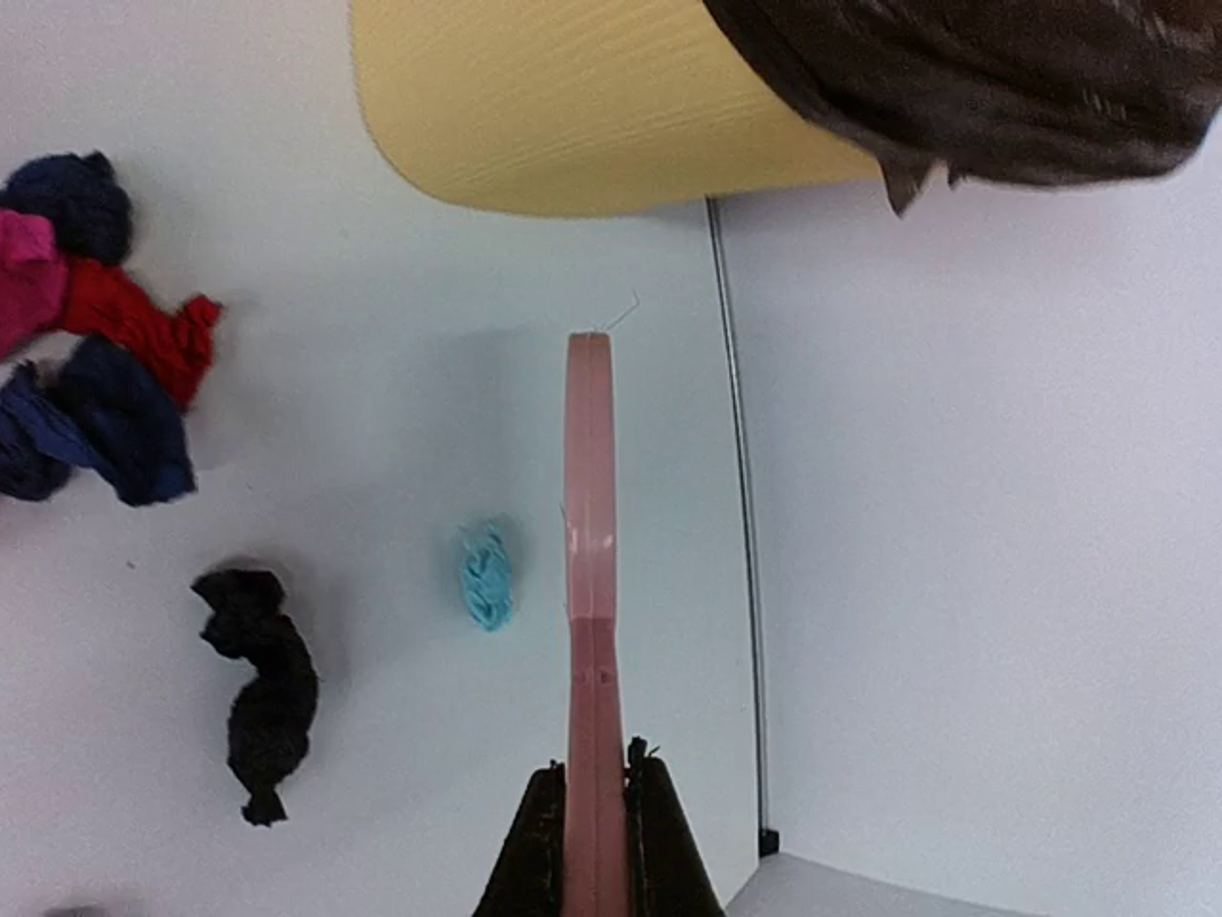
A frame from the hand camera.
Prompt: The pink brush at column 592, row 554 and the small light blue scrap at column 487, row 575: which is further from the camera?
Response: The small light blue scrap

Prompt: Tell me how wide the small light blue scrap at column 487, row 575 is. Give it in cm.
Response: Approximately 2.5 centimetres

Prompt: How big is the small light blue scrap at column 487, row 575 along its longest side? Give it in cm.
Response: Approximately 5.2 centimetres

